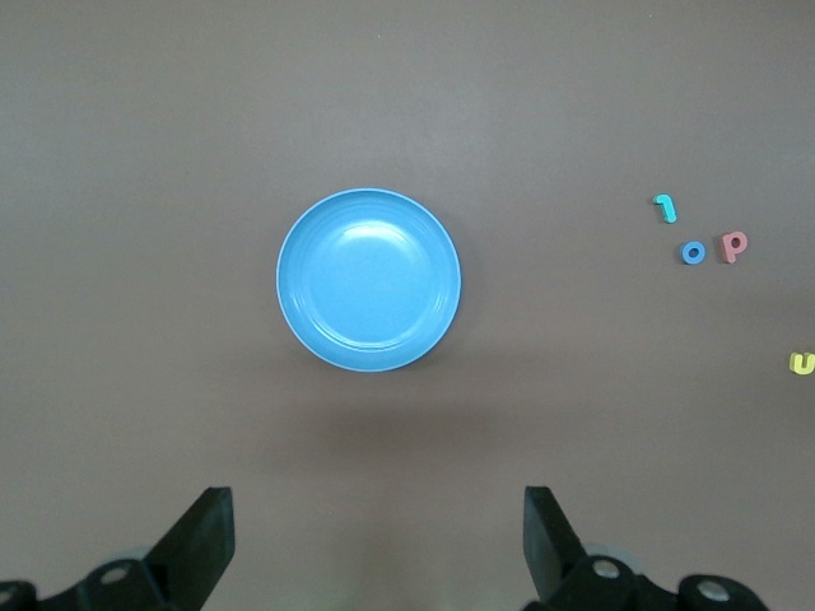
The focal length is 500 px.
| the blue plate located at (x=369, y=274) separation from fingertips | 396 millimetres |
